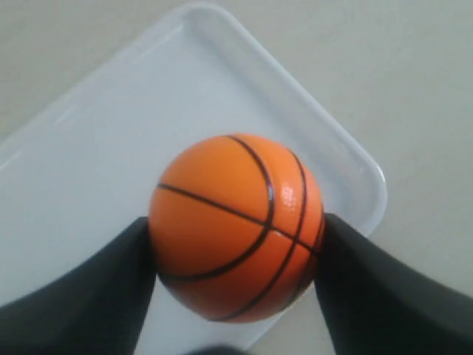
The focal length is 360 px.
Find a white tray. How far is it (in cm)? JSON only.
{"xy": [81, 169], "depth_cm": 24.0}
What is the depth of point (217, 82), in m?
0.25
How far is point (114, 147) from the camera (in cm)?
24.2
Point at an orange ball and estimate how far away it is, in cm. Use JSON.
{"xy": [237, 211], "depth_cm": 9.9}
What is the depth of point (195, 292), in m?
0.10
